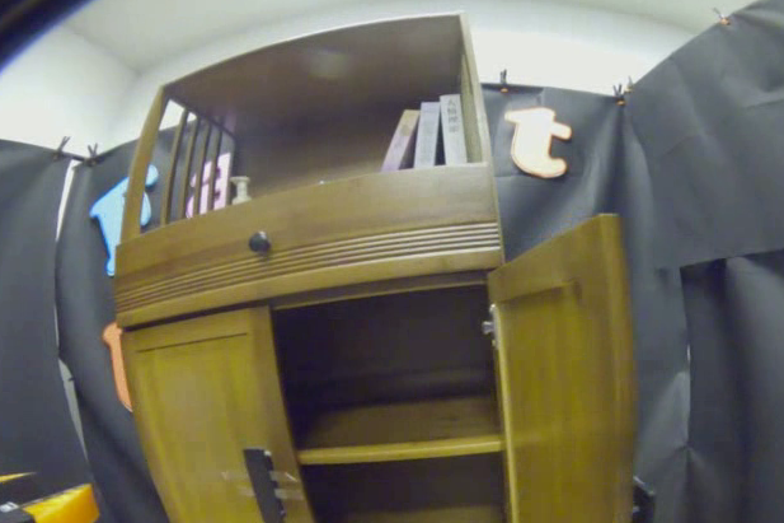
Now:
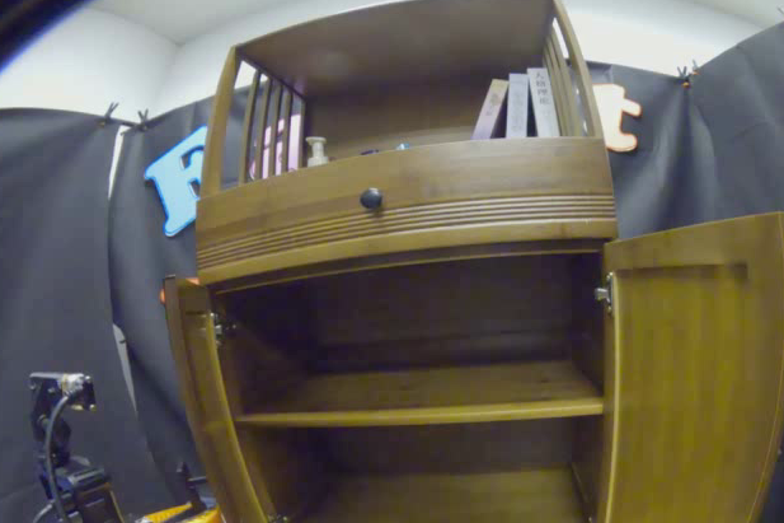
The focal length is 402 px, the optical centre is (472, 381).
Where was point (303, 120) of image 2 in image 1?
[231, 158]
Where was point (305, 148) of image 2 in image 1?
[231, 187]
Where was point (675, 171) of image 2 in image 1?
[606, 194]
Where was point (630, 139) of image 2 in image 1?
[559, 164]
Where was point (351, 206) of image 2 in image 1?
[244, 250]
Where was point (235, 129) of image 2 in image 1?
[165, 169]
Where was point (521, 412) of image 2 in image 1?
[416, 451]
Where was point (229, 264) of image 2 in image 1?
[139, 309]
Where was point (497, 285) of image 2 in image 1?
[414, 320]
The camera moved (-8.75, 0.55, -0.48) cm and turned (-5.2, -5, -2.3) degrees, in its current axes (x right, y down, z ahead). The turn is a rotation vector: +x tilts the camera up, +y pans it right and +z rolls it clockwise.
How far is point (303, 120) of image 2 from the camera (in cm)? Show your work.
Match in image 1: (231, 158)
Lens distortion: too large to triangulate
Depth by eye ≈ 67.2 cm
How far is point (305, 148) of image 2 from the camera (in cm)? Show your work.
Match in image 1: (231, 187)
Lens distortion: too large to triangulate
Depth by eye ≈ 68.1 cm
